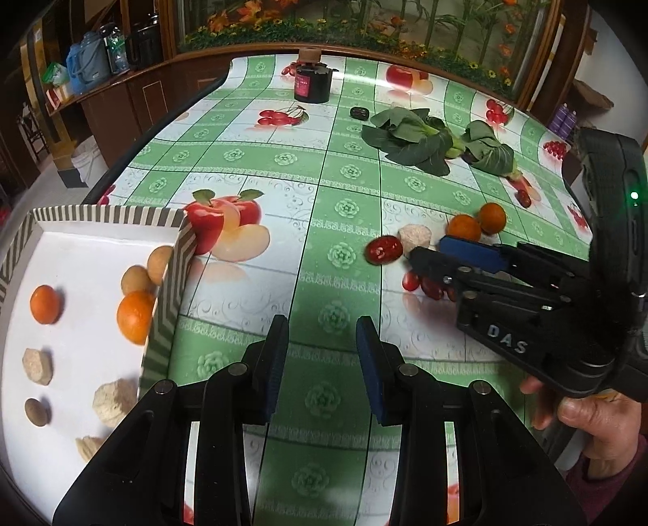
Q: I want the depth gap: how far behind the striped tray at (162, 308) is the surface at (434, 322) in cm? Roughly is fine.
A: Around 4 cm.
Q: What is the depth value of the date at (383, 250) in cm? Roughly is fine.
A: Around 17 cm.
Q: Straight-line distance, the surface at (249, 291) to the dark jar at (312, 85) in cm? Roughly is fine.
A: Around 32 cm.
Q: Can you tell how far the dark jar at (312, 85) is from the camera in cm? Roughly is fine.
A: Around 30 cm.
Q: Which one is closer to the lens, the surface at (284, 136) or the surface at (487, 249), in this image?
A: The surface at (487, 249).
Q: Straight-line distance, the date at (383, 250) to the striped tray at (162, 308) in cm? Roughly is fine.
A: Around 15 cm.
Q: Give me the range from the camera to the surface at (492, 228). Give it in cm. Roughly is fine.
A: Around 20 cm.
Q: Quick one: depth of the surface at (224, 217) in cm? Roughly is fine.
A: Around 19 cm.
